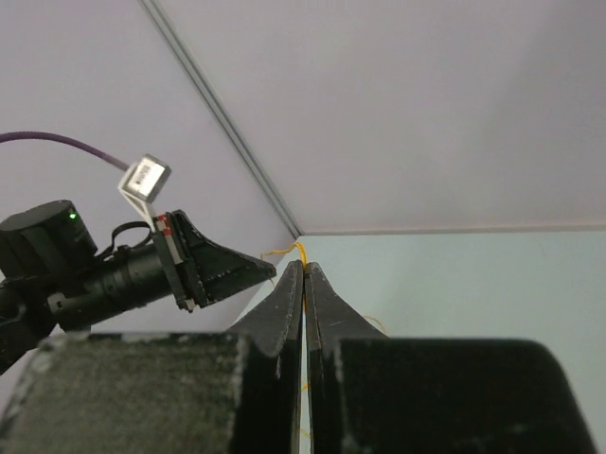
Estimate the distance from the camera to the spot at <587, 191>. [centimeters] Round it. 66 cm
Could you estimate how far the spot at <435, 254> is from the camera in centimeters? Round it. 83 cm
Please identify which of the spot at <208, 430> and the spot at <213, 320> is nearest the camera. the spot at <208, 430>
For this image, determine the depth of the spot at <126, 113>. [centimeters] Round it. 84 cm
